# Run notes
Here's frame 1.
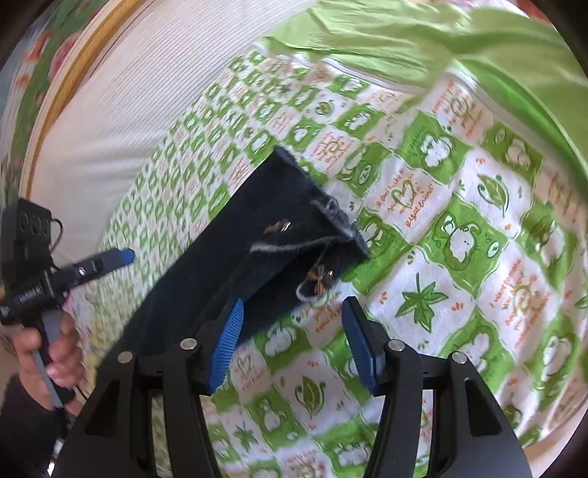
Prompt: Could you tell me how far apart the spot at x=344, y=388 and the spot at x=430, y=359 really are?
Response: 0.057 metres

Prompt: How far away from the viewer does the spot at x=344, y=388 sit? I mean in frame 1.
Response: 0.104 metres

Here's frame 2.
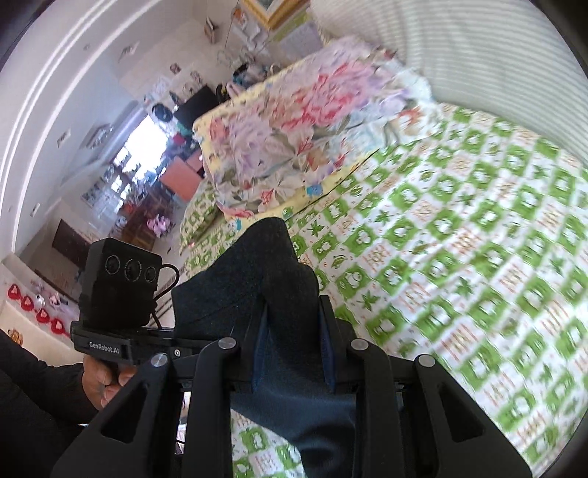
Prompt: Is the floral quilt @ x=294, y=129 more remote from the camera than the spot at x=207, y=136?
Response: No

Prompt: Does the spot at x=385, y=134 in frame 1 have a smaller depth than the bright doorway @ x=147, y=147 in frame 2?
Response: Yes

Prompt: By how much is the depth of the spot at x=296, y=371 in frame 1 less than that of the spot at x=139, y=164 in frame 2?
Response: 3.567 metres

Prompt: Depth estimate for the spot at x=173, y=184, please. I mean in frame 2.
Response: 2.351 metres

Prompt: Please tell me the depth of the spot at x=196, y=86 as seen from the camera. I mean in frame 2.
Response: 2.132 metres

